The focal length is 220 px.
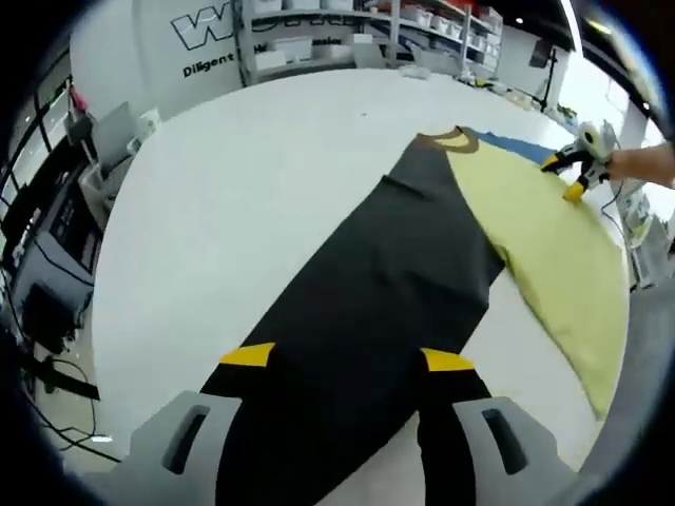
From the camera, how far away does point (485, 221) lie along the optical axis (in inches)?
7.52

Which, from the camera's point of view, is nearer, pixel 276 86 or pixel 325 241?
pixel 325 241

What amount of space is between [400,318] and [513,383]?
4.18 inches

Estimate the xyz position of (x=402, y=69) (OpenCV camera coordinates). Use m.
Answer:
(0.279, -0.845, 0.749)

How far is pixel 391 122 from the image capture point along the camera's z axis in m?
0.333

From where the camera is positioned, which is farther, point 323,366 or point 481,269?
point 481,269

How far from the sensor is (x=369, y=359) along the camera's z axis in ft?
0.399

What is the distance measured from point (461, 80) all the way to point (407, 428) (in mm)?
1462

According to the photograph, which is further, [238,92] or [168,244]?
[238,92]

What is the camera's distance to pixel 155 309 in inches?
5.49

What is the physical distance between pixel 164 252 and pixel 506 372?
318mm

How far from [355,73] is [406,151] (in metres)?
0.731

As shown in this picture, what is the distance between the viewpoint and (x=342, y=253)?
0.558 ft

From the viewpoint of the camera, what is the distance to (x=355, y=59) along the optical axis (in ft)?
4.800

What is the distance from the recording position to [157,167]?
0.948 ft

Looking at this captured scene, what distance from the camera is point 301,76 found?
0.668m

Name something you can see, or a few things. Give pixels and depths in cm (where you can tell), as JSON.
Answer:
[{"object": "big white table", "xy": [243, 179], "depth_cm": 23.5}, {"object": "table stand shelves", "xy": [348, 37]}]

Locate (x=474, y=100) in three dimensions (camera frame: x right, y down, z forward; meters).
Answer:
(0.473, -0.543, 0.560)
